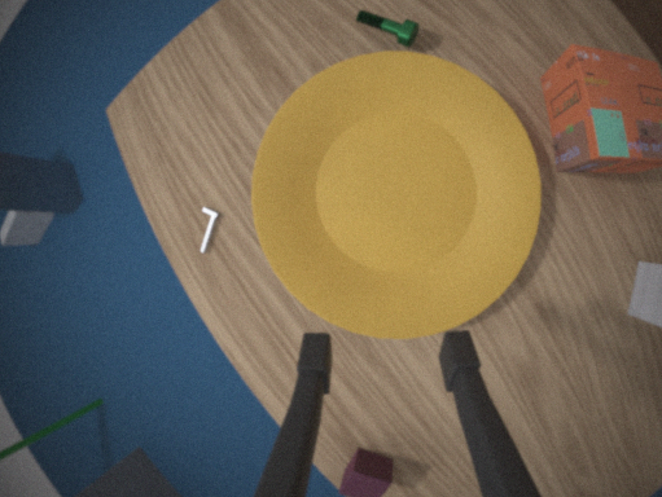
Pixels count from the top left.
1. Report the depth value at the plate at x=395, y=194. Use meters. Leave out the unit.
0.227
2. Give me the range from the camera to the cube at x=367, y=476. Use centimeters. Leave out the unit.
21.4
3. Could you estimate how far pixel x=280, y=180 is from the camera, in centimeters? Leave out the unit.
23.2
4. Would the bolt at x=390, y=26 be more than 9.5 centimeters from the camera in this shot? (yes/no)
yes
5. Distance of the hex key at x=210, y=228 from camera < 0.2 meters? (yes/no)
no
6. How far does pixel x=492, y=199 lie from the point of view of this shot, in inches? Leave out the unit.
8.2
